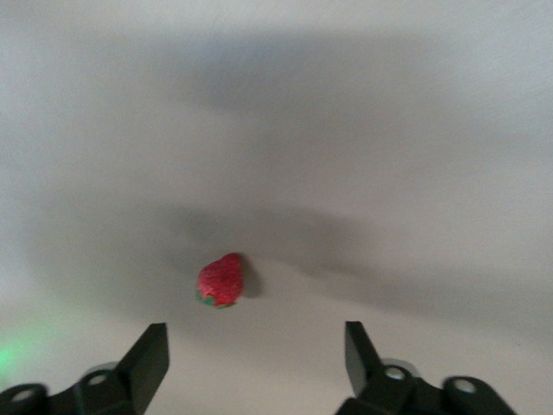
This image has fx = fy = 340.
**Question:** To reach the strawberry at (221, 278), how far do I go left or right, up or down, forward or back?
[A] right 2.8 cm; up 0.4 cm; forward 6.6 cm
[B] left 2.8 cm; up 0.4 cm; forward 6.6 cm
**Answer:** B

